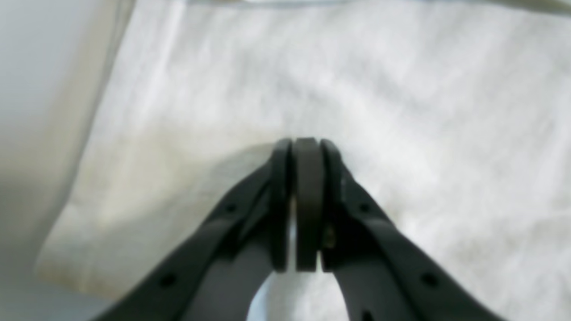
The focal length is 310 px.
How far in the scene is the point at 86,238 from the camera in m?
0.126

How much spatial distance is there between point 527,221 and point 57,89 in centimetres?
19.8

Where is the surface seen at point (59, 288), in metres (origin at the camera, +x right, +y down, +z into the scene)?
(-0.092, 0.053, 0.127)

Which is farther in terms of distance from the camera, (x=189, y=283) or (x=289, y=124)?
(x=289, y=124)

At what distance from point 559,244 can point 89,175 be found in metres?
0.195

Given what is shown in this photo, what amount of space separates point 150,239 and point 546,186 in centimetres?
16.5

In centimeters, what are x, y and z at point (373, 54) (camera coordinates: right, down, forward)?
(3.6, -4.2, 12.5)

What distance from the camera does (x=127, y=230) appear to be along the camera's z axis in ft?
0.412

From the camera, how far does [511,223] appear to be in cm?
12.3

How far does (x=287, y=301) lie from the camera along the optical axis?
4.78 inches

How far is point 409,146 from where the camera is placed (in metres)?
0.125

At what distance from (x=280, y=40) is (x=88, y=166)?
9.1 centimetres

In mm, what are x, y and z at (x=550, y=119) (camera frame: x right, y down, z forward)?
(111, -17, 123)

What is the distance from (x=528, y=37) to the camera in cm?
12.6

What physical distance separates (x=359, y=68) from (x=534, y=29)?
0.077 m

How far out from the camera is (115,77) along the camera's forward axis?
0.126m

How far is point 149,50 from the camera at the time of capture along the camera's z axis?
126 millimetres

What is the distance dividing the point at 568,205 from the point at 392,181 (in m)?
0.078

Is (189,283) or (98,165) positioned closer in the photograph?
(189,283)

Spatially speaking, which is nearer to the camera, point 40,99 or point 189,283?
point 189,283

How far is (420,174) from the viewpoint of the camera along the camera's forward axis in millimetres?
124
